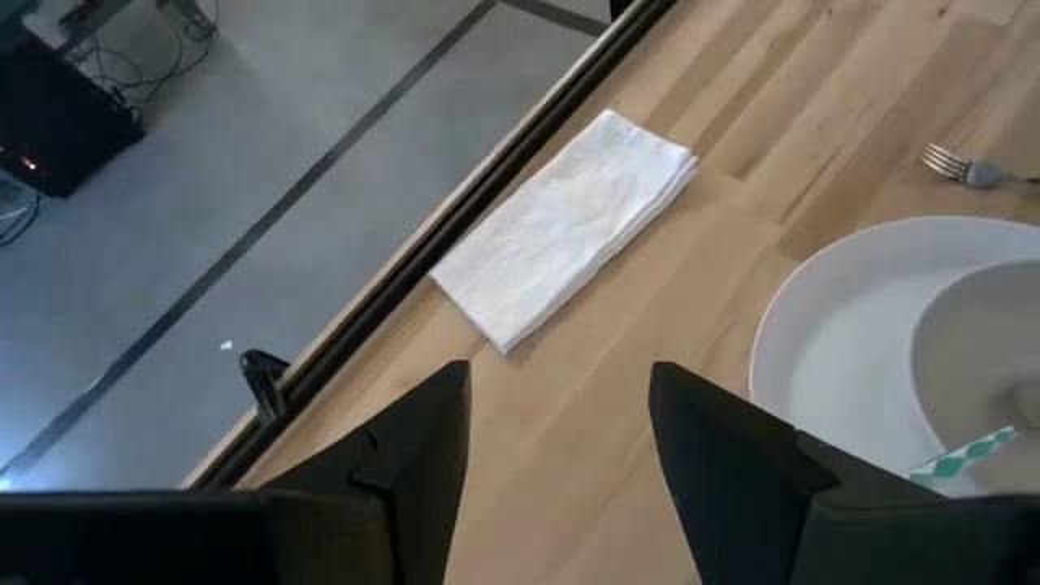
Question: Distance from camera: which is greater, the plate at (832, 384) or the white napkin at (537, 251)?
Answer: the white napkin

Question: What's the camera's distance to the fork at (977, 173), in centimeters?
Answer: roughly 40.1 centimeters

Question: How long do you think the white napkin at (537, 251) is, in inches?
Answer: roughly 9.3 inches

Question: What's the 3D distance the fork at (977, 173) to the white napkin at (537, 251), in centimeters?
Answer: roughly 34.9 centimeters

